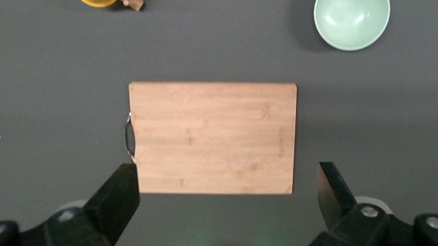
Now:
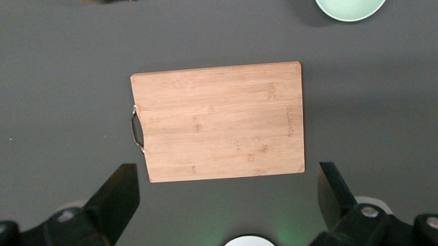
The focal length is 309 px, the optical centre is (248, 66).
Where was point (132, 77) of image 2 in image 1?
[130, 85]
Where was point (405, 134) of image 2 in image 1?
[393, 163]
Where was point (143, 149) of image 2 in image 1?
[133, 158]
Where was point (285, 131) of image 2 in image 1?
[276, 151]
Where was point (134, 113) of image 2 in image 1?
[128, 120]
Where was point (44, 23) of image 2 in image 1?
[50, 24]
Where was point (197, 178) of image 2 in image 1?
[184, 192]
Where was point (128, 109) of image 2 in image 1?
[123, 117]
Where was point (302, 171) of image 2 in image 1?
[290, 192]
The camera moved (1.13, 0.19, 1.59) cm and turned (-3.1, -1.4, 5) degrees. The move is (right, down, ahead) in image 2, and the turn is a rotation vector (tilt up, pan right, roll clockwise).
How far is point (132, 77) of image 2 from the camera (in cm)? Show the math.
Same point in image 1: (130, 85)
Lens distortion: small
Corrected for the turn = (130, 85) rotated by (3.1, 1.4, -5) degrees = (140, 78)
Shift in x = 140 − 132 = 8 px, too small to triangulate
Estimated depth ≈ 59.3 cm
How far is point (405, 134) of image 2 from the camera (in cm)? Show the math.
Same point in image 1: (393, 163)
Lens distortion: small
Corrected for the turn = (393, 163) rotated by (3.1, 1.4, -5) degrees = (407, 133)
Shift in x = 407 − 405 = 2 px, too small to triangulate
Estimated depth ≈ 63.2 cm
